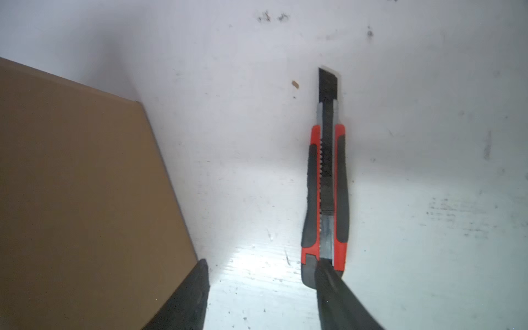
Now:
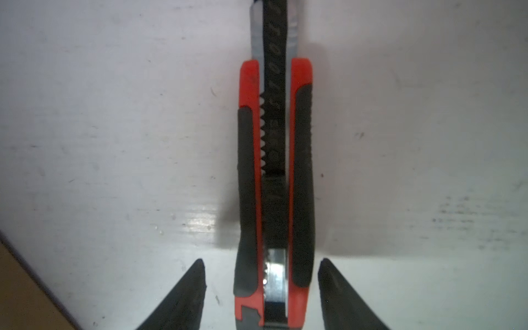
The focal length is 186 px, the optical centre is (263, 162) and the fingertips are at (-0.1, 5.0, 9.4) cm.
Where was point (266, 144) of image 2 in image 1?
[322, 162]
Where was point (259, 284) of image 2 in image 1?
[317, 239]
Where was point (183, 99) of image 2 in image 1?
[282, 141]
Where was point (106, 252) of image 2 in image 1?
[229, 220]
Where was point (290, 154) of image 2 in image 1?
[335, 166]
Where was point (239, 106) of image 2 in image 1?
[310, 144]
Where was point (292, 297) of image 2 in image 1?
[336, 249]
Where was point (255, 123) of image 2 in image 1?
[317, 151]
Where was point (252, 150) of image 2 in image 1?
[316, 163]
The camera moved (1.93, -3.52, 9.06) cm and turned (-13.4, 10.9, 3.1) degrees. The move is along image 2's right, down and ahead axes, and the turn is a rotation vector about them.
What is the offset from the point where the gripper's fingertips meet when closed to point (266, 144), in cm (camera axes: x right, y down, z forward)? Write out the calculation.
In image 1: (322, 162)
Lens distortion: small
Corrected for the turn = (322, 162) rotated by (13.4, -10.9, -3.1) degrees = (285, 116)
Shift in y = 116 - 144 = -28 px
Pixels from centre = 116 - 162 = -46 px
Depth = (focal length * move down - pixels from centre * move ahead) / shift = (186 * (-3.52) - (-46) * 9.06) / (-28) = (-654.72 - (-416.76)) / (-28) = -237.96 / (-28) = 8.5 cm
Right of the camera = (x - centre x) * depth / focal length = (266 - 263) * 8.5 / 186 = 0.1 cm
Down from the camera = (y - centre y) * depth / focal length = (144 - 162) * 8.5 / 186 = -0.8 cm
From the fingertips = (right, down, depth) - fingertips = (0.1, -0.8, 8.5) - (-0.1, 5.0, 9.4) = (0.2, -5.8, -0.9) cm
Between the fingers? no
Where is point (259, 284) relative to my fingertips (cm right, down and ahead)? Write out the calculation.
In image 1: (317, 239)
Lens distortion: small
Corrected for the turn = (317, 239) rotated by (13.4, -10.9, -3.1) degrees = (281, 188)
Shift in y = 188 - 284 = -96 px
Pixels from centre = 188 - 162 = 26 px
Depth = (focal length * move down - pixels from centre * move ahead) / shift = (186 * (-3.52) - 26 * 9.06) / (-96) = (-654.72 - 235.56) / (-96) = -890.28 / (-96) = 9.3 cm
Right of the camera: about -0.2 cm
Down from the camera: about 5.7 cm
From the fingertips = (right, down, depth) - fingertips = (-0.2, 5.7, 9.3) - (-0.1, 5.0, 9.4) = (-0.1, 0.7, -0.1) cm
Between the fingers? yes
